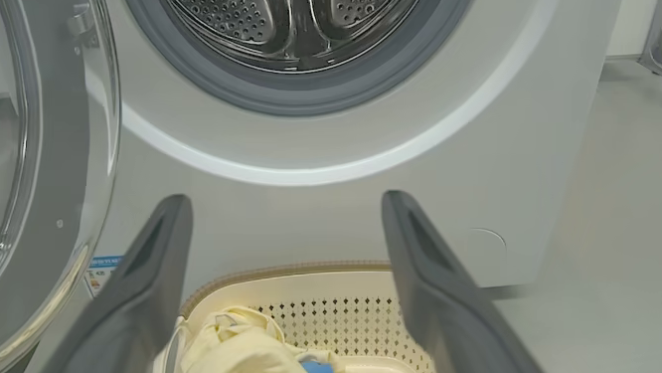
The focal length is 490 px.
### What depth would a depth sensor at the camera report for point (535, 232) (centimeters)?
Somewhere near 62.7 cm.

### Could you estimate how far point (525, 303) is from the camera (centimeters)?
Maybe 69.9 cm.

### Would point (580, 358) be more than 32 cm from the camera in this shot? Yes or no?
Yes.

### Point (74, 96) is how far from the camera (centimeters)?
The camera is 29.3 cm from point (74, 96).

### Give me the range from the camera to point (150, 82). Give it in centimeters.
Approximately 46.5 cm.

